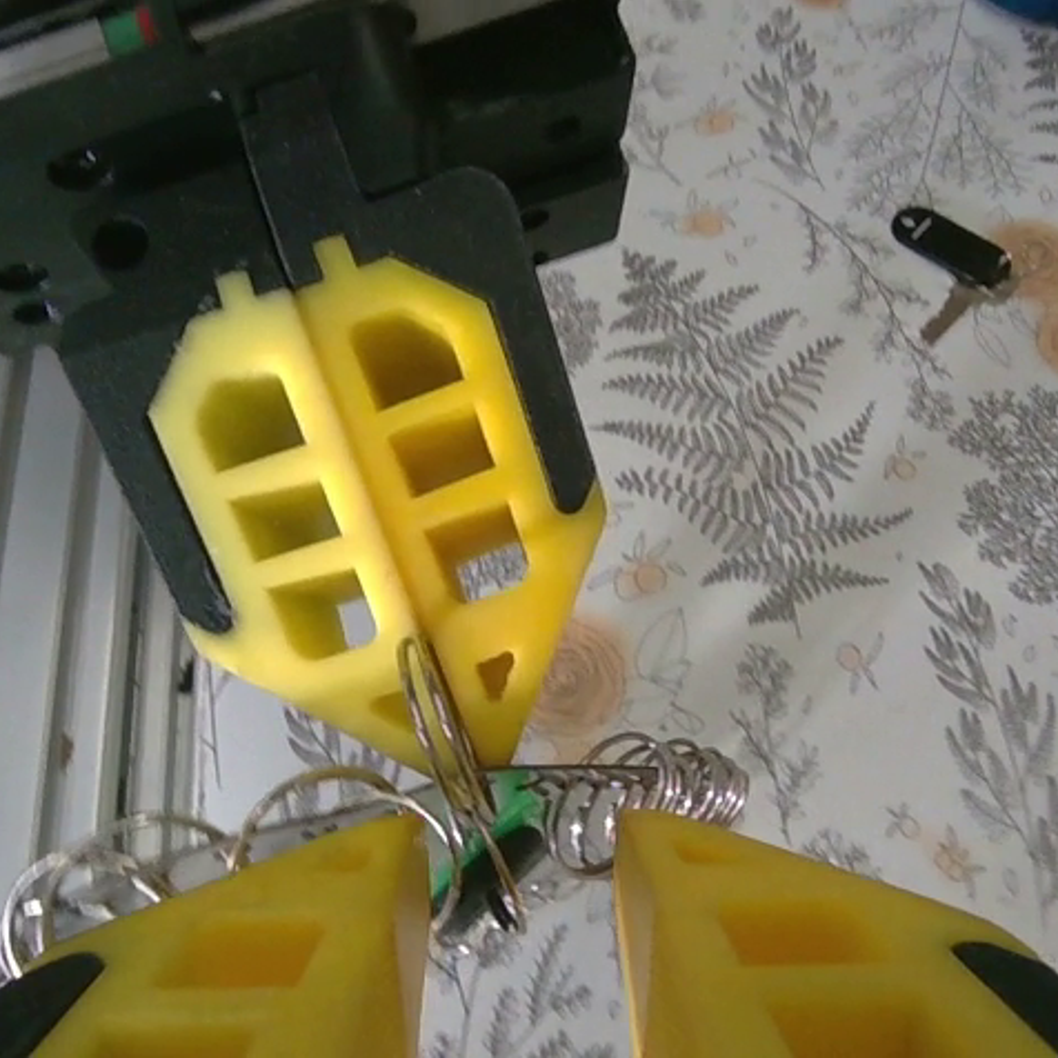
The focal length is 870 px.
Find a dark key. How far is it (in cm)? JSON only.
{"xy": [954, 250], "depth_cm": 33.5}
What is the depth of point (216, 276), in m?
0.095
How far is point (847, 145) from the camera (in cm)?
36.5
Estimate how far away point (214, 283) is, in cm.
9.5
